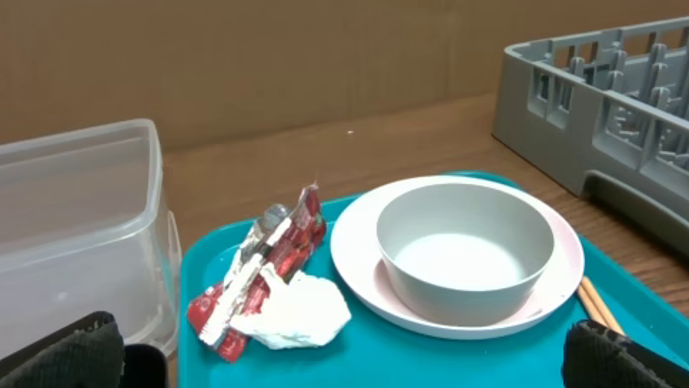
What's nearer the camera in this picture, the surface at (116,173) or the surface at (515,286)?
The surface at (515,286) is closest.
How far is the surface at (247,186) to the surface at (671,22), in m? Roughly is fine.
Roughly 0.54 m.
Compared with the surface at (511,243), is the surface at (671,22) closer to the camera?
No.
